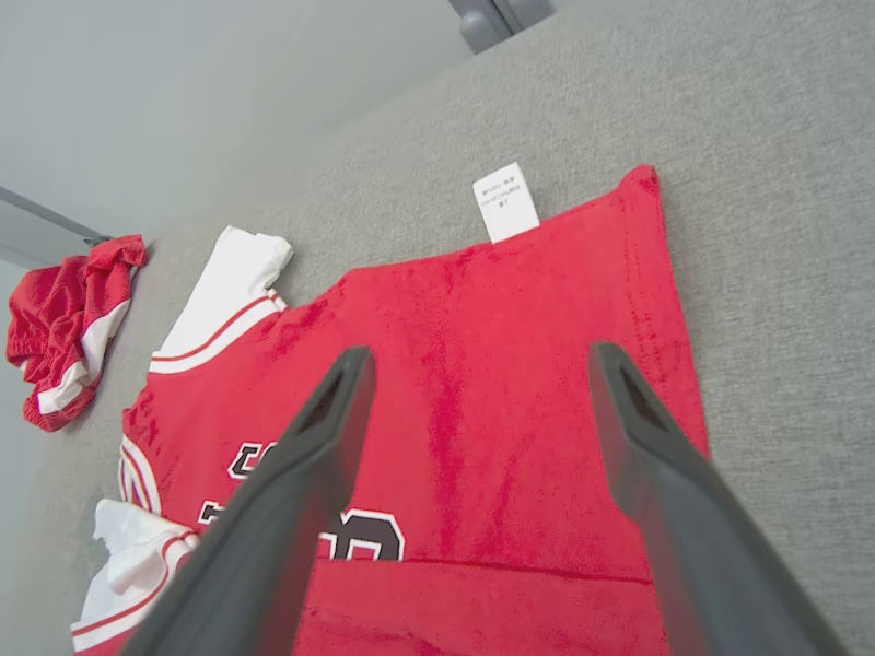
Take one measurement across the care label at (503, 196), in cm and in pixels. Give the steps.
Physical span ~ 3.3 cm
Opposite edges: (494, 172), (517, 234)
Span in the image = sqrt((517 - 494)**2 + (234 - 172)**2) = 66 px
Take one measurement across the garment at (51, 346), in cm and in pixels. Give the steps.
Physical span ~ 18.4 cm
Opposite edges: (24, 417), (87, 256)
Span in the image = sqrt((87 - 24)**2 + (417 - 256)**2) = 173 px
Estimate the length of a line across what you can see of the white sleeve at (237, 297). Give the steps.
Physical span ~ 10.8 cm
Opposite edges: (202, 363), (271, 237)
Span in the image = sqrt((271 - 202)**2 + (363 - 237)**2) = 144 px
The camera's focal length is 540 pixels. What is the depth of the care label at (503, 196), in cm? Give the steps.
Distance = focal length * physical span / span in the image = 540 * 3.3 / 66 = 27.0 cm
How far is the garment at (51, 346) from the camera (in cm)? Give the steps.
Distance = focal length * physical span / span in the image = 540 * 18.4 / 173 = 57.4 cm
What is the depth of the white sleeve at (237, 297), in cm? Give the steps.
Distance = focal length * physical span / span in the image = 540 * 10.8 / 144 = 40.5 cm
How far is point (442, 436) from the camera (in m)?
0.252
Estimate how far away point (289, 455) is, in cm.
7.9
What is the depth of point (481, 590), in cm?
21.2
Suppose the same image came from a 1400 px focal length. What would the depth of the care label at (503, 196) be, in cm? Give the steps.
Distance = focal length * physical span / span in the image = 1400 * 3.3 / 66 = 70.0 cm
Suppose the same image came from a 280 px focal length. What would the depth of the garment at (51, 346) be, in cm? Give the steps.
Distance = focal length * physical span / span in the image = 280 * 18.4 / 173 = 29.8 cm
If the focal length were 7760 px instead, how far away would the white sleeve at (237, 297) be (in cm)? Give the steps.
Distance = focal length * physical span / span in the image = 7760 * 10.8 / 144 = 582.0 cm
